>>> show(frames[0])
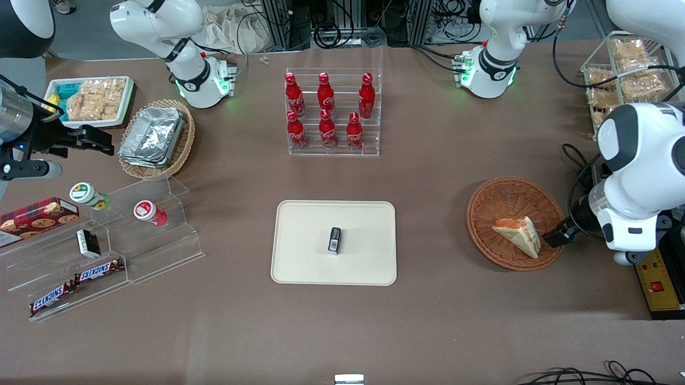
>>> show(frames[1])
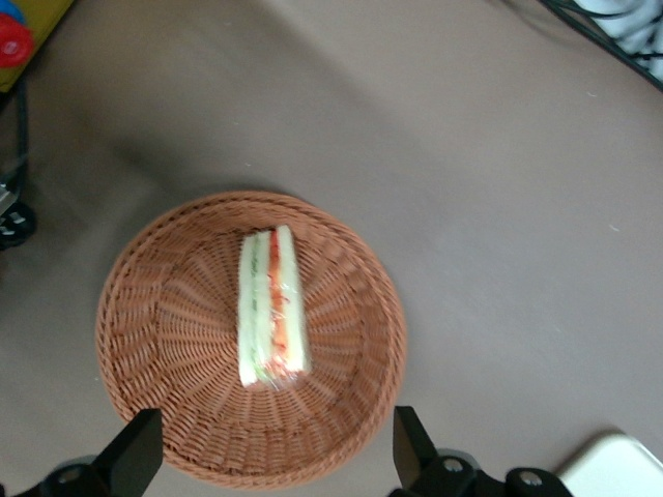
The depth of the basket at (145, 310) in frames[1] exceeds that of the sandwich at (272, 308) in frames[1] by 80 mm.
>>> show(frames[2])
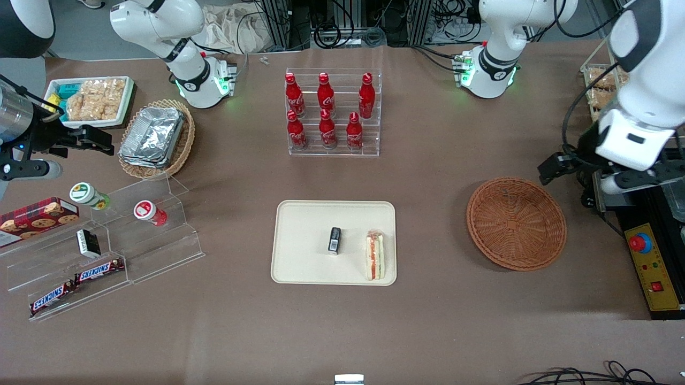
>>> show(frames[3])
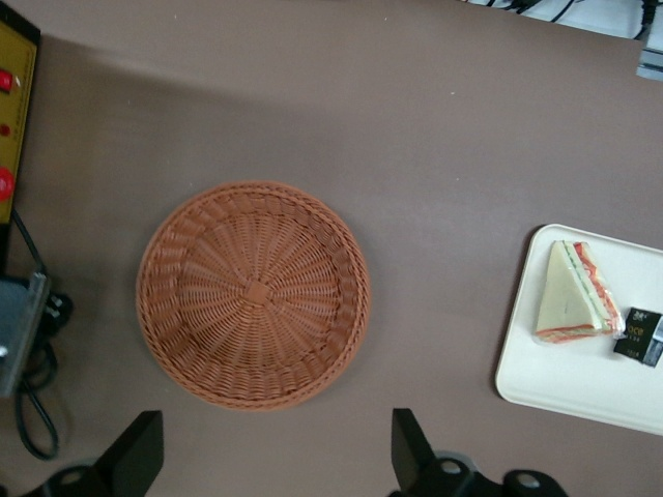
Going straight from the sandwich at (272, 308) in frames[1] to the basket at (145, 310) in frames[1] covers 163 mm.
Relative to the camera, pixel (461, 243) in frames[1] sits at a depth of 417 mm.
